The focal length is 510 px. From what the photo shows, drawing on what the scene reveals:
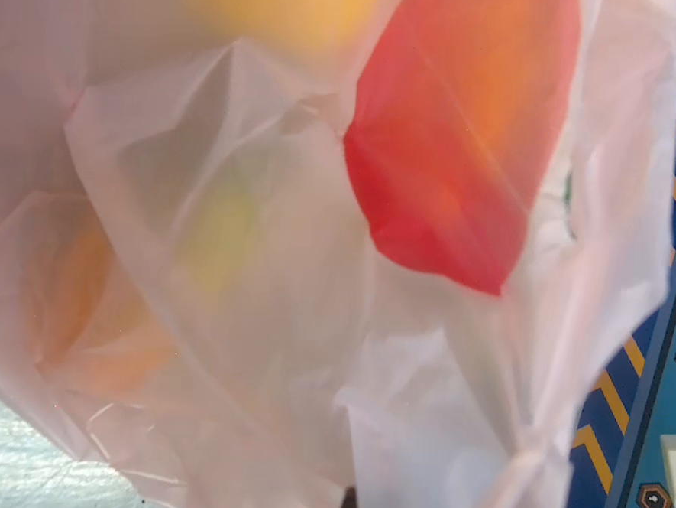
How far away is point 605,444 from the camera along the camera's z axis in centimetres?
77.0

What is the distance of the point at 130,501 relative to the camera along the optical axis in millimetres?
222

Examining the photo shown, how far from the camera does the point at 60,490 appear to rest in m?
0.200

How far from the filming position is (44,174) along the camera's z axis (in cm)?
16.0

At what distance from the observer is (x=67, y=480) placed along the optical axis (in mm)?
201

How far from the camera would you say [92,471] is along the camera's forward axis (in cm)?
20.7

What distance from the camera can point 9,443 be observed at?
0.183m
